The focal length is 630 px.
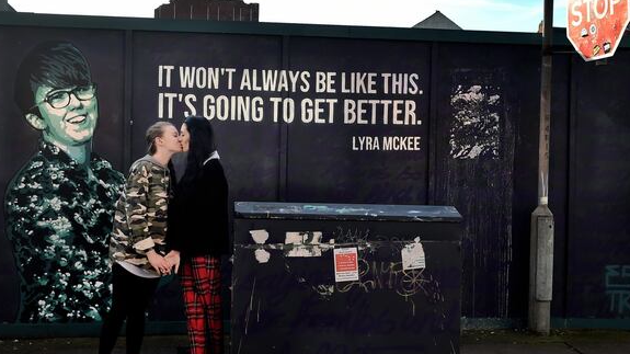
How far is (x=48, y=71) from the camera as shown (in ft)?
17.8

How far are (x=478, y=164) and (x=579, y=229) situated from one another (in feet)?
3.75

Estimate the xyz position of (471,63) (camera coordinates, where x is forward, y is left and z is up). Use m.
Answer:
(5.91, -1.45, 1.06)

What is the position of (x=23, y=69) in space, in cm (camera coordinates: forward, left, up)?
(539, 250, 92)

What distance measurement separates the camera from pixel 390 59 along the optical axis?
5.82 meters

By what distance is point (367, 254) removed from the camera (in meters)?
4.18

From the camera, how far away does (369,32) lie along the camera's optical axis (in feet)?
18.9

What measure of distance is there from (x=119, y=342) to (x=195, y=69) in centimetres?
245

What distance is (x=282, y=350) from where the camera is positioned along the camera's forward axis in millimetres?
4117

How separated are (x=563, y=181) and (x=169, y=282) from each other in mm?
3766

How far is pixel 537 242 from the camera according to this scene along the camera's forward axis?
5.71 m

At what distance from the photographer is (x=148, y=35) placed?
553 cm

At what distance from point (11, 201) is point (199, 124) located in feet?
7.45

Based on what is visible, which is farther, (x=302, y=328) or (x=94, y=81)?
(x=94, y=81)

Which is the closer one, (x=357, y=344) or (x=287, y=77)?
(x=357, y=344)

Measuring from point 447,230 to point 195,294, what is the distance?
1.74 meters

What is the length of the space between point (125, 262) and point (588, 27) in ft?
14.3

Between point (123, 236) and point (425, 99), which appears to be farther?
point (425, 99)

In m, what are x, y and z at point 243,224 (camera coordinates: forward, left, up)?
(4.05, 0.46, -0.30)

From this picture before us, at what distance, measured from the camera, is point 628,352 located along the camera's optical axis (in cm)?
539

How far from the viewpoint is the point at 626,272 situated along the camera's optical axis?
6.08m
